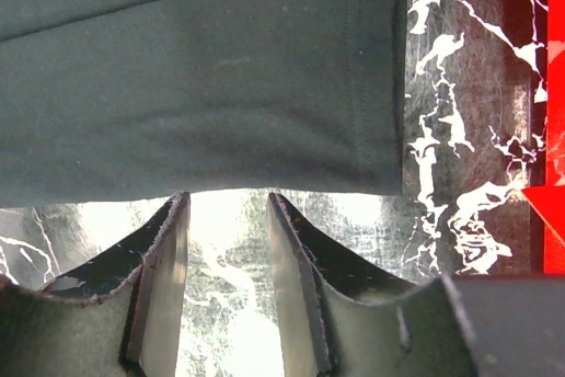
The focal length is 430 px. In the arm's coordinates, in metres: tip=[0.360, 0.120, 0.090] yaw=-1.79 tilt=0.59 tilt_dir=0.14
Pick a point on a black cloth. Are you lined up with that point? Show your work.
Black cloth: pixel (94, 41)
Spot straight below the gripper: (264, 137)
Error right in the picture ≈ -0.090 m
Error up in the picture ≈ 0.048 m
Picture right, in the arm's axes = (cos(yaw), sin(yaw)) = (cos(-1.79), sin(-1.79)) = (-0.217, -0.976)
Picture up, in the arm's axes = (-sin(yaw), cos(yaw)) = (0.976, -0.217)
Move = error right × picture right + error up × picture up = -0.090 × (-0.217, -0.976) + 0.048 × (0.976, -0.217) = (0.066, 0.077) m
Target = tip + move = (0.360, 0.120) + (0.066, 0.077) = (0.426, 0.197) m
Length of the move = √(0.066² + 0.077²) = 0.101 m
Lined up (within 0.02 m)? 0.101 ≥ 0.02, so no
